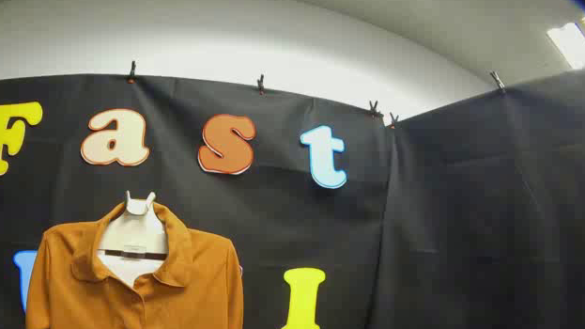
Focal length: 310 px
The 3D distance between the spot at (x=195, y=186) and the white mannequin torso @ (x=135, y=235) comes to 1.5 ft.
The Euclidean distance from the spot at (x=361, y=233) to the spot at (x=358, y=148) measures 1.3 ft.
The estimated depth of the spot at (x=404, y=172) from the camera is 4.4 ft.
